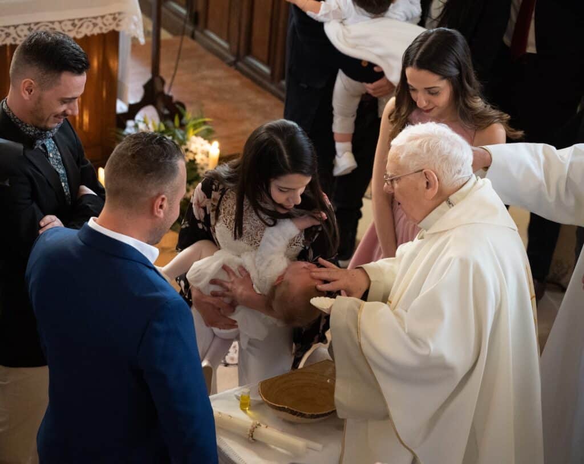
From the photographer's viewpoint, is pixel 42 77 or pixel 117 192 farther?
pixel 42 77

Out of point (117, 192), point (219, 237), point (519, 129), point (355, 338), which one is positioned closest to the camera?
point (117, 192)

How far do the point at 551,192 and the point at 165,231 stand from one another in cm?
166

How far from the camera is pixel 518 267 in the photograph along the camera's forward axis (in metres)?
2.52

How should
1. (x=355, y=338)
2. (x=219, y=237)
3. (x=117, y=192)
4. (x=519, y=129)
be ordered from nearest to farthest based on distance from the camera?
(x=117, y=192) → (x=355, y=338) → (x=219, y=237) → (x=519, y=129)

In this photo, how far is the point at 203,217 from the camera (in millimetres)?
3055

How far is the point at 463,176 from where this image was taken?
8.26 ft

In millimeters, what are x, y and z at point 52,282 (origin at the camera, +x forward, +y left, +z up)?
(2039, 606, -128)

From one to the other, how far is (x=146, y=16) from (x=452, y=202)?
6797mm

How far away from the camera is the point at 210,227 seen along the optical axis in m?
3.07

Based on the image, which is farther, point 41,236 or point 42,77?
point 42,77

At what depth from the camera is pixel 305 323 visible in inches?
114

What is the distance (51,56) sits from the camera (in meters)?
2.69

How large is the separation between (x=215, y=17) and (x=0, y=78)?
3.27 metres

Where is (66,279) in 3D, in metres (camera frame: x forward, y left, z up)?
(2.03, 0.57, -0.12)

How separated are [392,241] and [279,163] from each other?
1088 mm

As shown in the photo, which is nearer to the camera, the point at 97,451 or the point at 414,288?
the point at 97,451

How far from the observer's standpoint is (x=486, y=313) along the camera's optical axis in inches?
95.4

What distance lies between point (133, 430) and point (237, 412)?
60 cm

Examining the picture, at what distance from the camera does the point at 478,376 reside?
246 cm

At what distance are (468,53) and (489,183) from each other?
0.84 metres

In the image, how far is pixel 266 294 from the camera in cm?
288

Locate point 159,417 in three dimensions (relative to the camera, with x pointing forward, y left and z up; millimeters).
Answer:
(2047, 337, -472)
